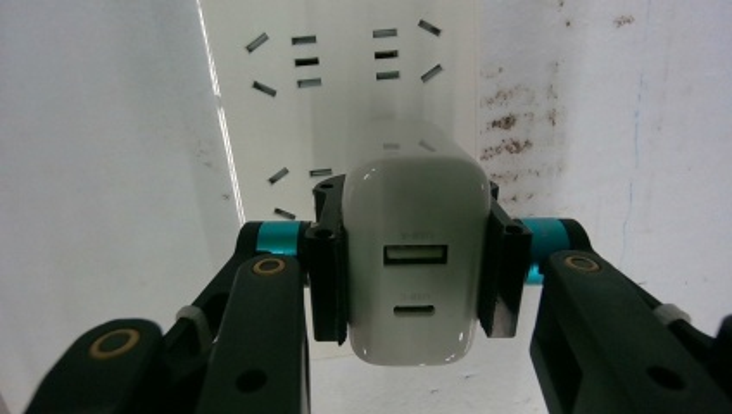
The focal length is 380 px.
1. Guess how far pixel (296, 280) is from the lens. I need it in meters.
0.071 m
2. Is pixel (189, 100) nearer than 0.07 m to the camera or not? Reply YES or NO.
NO
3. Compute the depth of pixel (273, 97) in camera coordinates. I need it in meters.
0.120 m
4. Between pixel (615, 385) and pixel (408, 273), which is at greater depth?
Pixel (408, 273)
